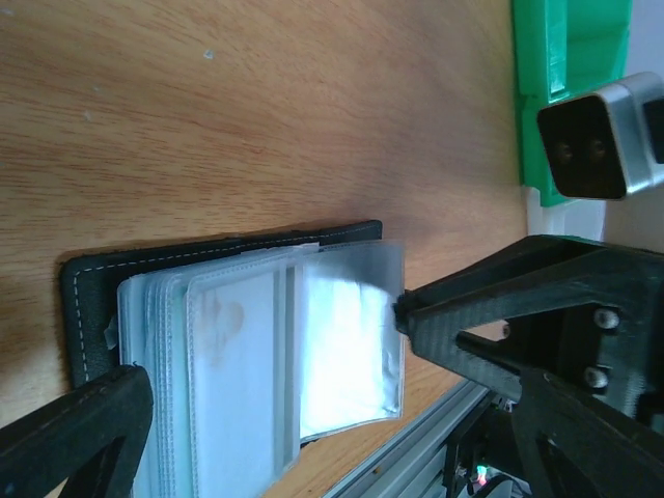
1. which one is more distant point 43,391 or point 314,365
point 314,365
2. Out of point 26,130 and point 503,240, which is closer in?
point 26,130
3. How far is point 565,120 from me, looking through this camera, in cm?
15.8cm
